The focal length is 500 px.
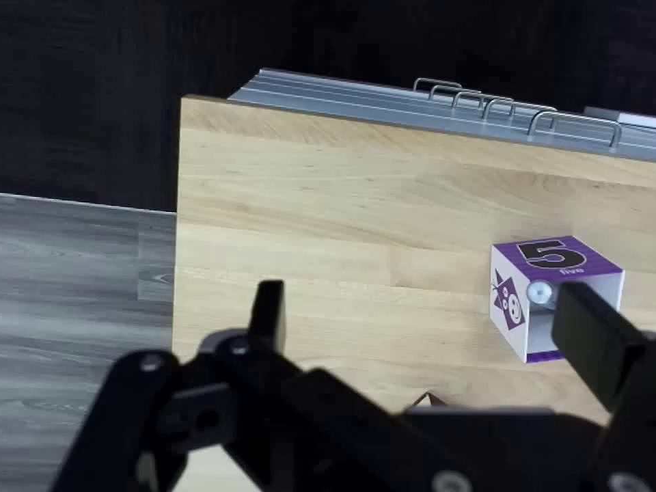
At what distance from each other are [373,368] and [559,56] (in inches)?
43.30

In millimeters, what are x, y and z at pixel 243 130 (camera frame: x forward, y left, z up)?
(424, 71, 98)

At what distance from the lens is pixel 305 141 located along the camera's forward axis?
43.1 centimetres

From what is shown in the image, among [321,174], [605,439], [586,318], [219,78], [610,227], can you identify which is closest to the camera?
[605,439]

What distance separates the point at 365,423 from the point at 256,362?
0.109ft

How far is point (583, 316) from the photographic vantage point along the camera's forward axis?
0.14 meters

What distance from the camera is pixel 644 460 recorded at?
74mm

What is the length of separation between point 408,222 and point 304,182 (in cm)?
10.4

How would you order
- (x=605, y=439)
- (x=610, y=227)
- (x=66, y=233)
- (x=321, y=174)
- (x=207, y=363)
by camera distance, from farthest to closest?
(x=66, y=233), (x=610, y=227), (x=321, y=174), (x=207, y=363), (x=605, y=439)

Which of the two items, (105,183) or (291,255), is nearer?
(291,255)

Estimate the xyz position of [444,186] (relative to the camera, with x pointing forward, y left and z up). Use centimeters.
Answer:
(45.5, -10.6, 5.4)

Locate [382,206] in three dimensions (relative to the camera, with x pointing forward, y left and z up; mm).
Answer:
(457, -49, 36)

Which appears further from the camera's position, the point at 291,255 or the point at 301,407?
the point at 291,255

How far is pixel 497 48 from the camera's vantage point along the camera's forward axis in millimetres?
1248

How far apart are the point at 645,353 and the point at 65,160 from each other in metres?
1.38

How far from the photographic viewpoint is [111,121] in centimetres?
123.4

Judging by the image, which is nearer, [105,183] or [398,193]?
[398,193]

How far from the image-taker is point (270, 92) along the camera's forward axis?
0.62 m

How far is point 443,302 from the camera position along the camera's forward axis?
49.9 cm

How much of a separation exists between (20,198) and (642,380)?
57.77 inches

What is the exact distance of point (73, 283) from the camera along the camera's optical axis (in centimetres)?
137.9

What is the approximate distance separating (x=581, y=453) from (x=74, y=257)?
1460 millimetres

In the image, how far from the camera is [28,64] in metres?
1.18
